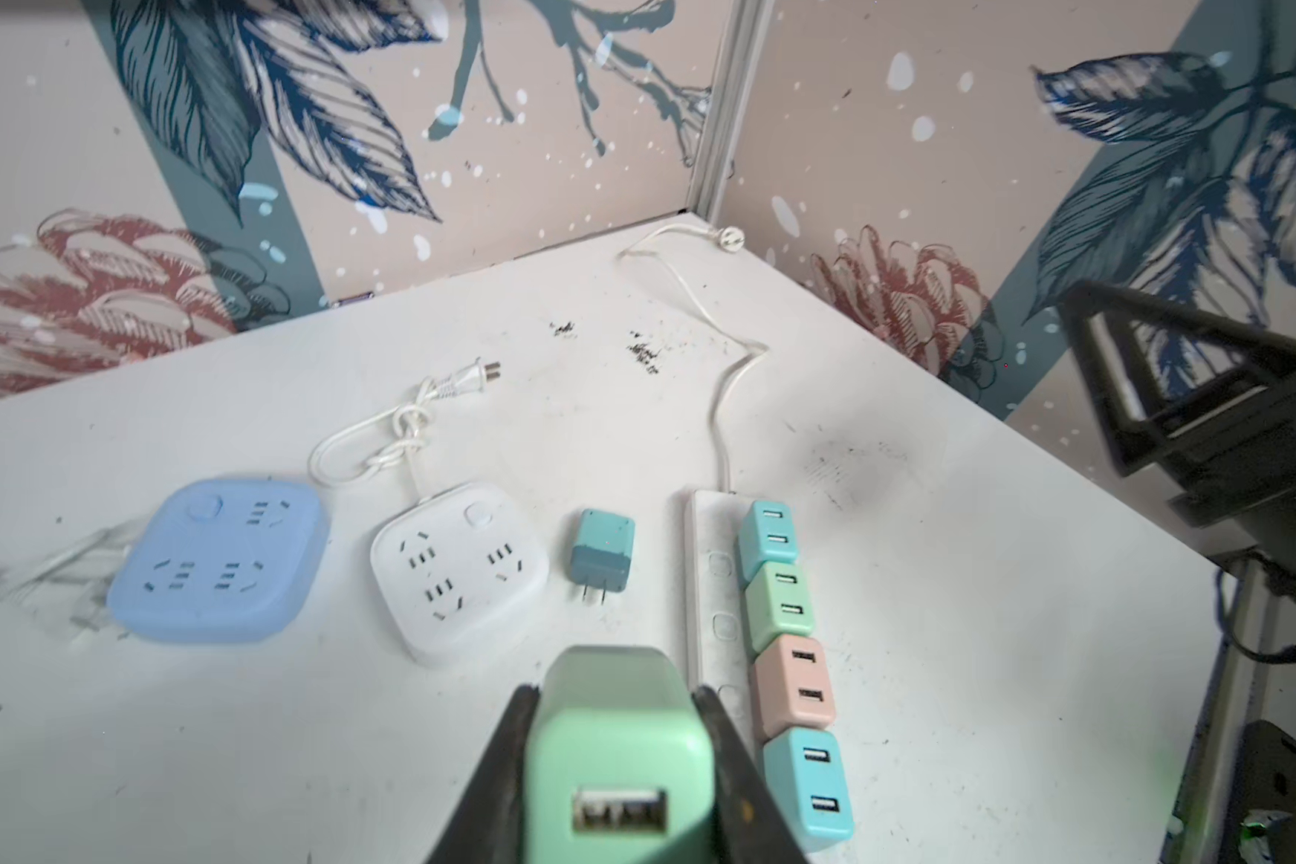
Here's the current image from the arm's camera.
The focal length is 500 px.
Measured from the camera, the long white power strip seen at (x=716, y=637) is 31.3 centimeters away.
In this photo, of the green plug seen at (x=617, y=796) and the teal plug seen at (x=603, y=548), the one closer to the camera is the green plug.
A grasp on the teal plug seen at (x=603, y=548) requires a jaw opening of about 4.0 centimeters.
